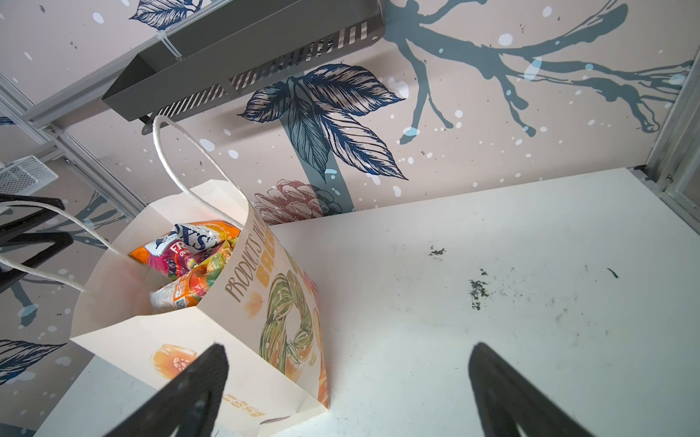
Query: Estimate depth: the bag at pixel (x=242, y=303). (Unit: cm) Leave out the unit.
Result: 21
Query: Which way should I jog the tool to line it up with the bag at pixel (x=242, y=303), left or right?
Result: left
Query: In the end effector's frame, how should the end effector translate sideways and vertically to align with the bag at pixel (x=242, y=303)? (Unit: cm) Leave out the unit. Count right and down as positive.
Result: -9, 7
